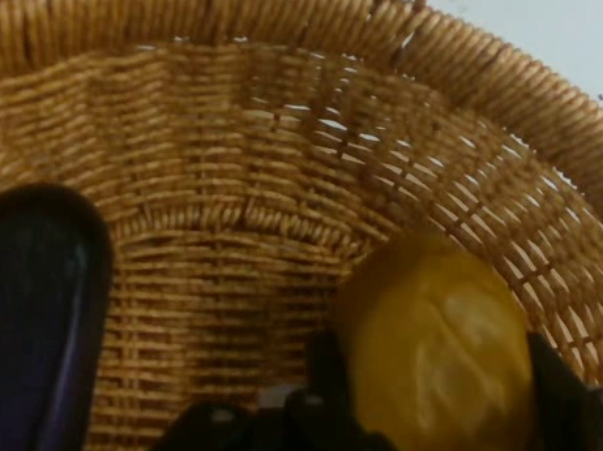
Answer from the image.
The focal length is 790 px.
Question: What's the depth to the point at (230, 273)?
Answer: about 248 mm

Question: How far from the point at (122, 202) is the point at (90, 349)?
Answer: about 52 mm

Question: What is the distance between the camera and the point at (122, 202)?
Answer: about 243 mm

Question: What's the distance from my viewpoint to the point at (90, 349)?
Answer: about 210 mm

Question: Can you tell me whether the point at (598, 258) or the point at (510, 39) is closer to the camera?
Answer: the point at (598, 258)

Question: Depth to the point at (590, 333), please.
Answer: about 238 mm

